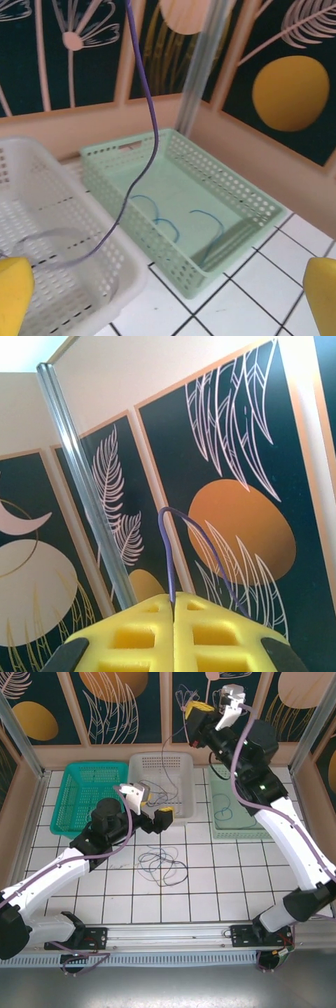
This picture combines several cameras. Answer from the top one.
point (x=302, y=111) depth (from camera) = 65.2 centimeters
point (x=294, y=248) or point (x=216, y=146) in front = Point (x=294, y=248)
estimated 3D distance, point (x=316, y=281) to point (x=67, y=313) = 35.4 centimeters
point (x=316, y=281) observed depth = 8.8 centimeters
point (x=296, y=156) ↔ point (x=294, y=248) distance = 23.8 centimeters
